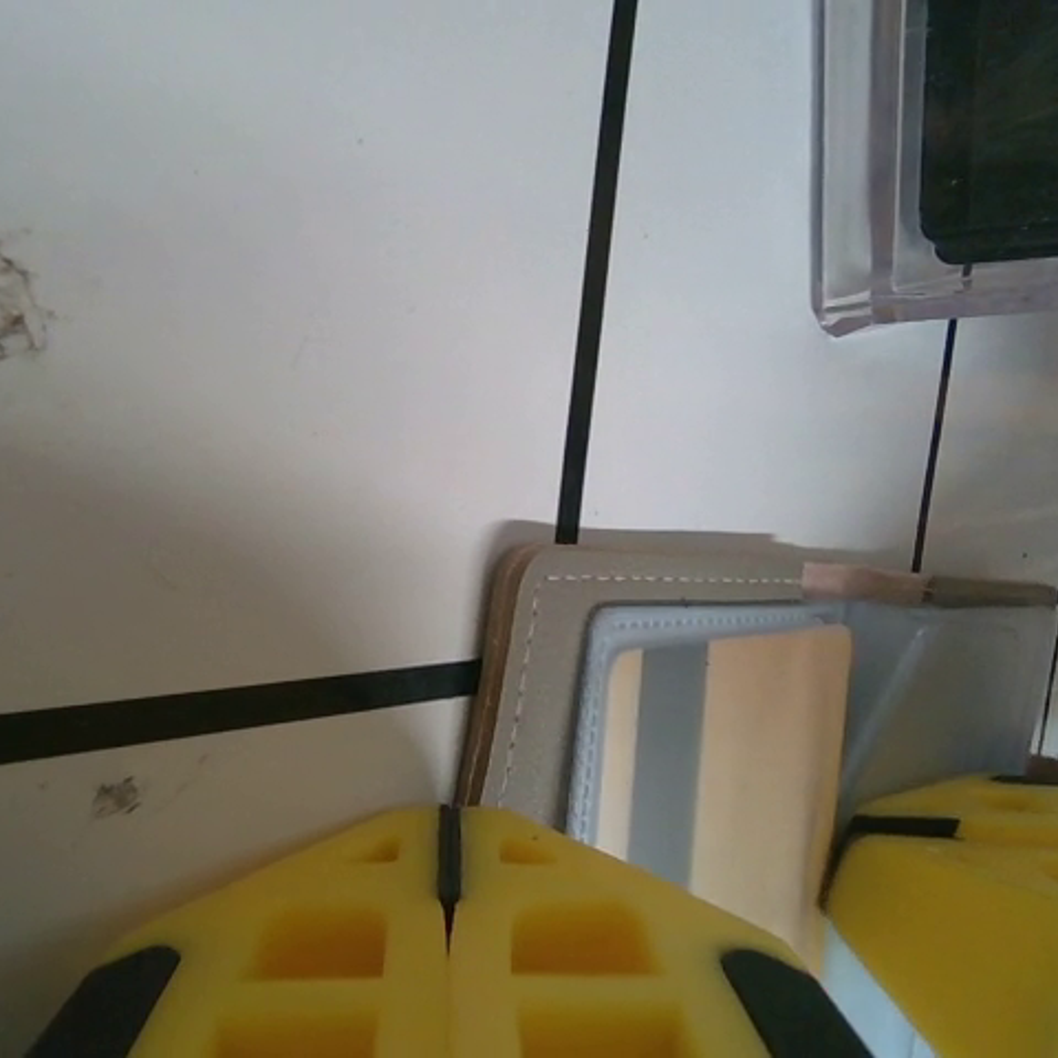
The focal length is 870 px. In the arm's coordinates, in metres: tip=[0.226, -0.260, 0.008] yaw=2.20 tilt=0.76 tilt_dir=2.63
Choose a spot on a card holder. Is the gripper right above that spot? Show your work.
Card holder: pixel (534, 684)
Going straight down, the gripper lands at: (437, 843)
Offset right in the picture ≈ 0.010 m
Offset up in the picture ≈ 0.017 m
Picture right, in the arm's axes = (cos(yaw), sin(yaw)) = (cos(2.20), sin(2.20)) = (-0.589, 0.808)
Picture up, in the arm's axes = (-sin(yaw), cos(yaw)) = (-0.808, -0.589)
Move = offset right * picture right + offset up * picture up = 0.010 * (-0.589, 0.808) + 0.017 * (-0.808, -0.589) = (-0.020, -0.002) m
New position = tip + move = (0.226, -0.260) + (-0.020, -0.002) = (0.206, -0.262) m
Distance to move = sqrt((-0.020)^2 + (-0.002)^2) = 0.02010 m
Lined up (within 0.02 m)? 0.02010 >= 0.02, so no
